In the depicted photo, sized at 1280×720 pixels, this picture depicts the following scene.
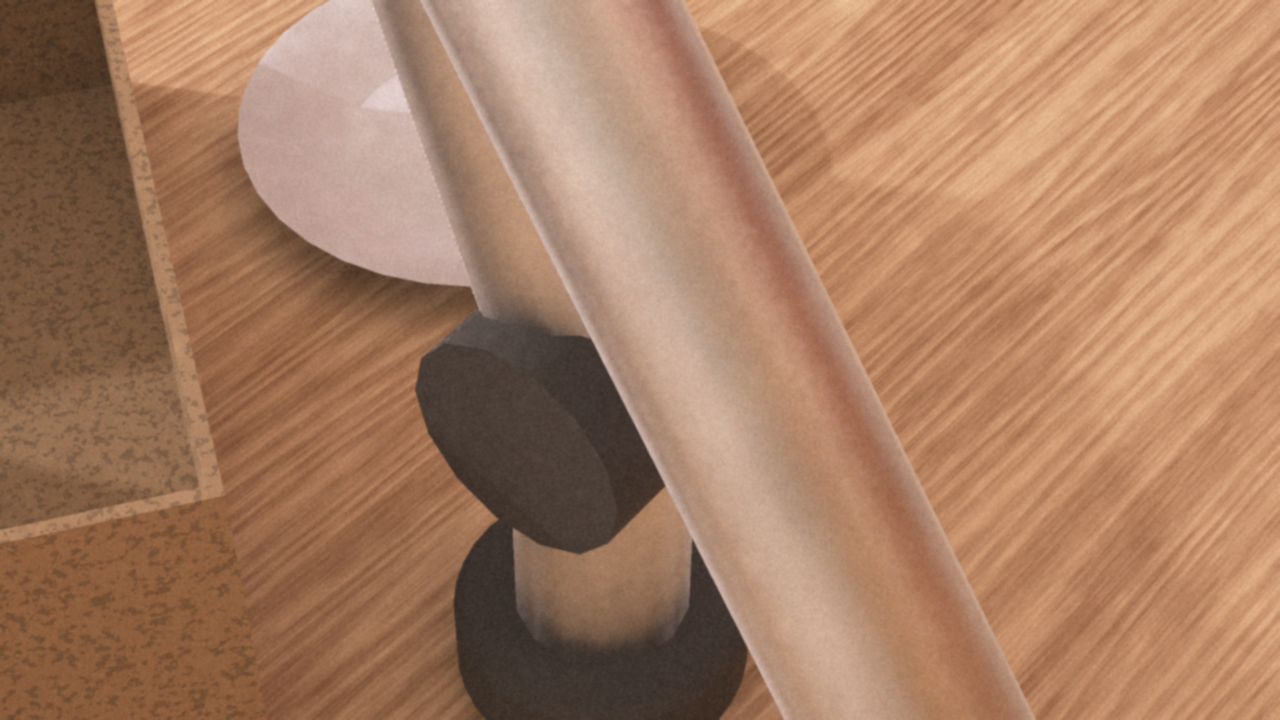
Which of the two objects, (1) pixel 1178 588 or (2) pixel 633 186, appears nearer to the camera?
(2) pixel 633 186

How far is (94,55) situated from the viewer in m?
1.039

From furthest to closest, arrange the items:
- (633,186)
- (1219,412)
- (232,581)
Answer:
(1219,412) > (232,581) > (633,186)

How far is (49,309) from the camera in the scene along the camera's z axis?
957 mm

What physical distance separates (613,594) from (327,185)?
0.304 metres

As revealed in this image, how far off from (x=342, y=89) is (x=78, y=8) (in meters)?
0.121

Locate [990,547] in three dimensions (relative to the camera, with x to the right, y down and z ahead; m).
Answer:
(0.134, 0.072, 0.882)

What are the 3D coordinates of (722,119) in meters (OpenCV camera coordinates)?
(0.021, -0.063, 0.599)

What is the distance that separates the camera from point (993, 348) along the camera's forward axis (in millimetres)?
953

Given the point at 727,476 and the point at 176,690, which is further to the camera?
the point at 176,690

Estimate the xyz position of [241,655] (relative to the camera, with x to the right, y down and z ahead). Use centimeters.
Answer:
(-12.7, 9.4, 73.4)

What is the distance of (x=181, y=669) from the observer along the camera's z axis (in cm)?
73.0

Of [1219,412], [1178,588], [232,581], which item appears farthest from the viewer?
[1219,412]

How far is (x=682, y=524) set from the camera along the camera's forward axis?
770mm

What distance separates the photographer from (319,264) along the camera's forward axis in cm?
98.1

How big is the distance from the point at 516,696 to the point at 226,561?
138 mm

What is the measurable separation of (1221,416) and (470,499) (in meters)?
0.304

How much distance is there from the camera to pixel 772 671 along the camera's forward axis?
0.622 metres

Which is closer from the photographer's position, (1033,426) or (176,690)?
(176,690)

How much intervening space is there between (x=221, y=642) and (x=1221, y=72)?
0.577 m

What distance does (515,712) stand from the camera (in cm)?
80.0

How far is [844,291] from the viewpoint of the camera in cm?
97.4

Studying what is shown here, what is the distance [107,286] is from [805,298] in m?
0.450
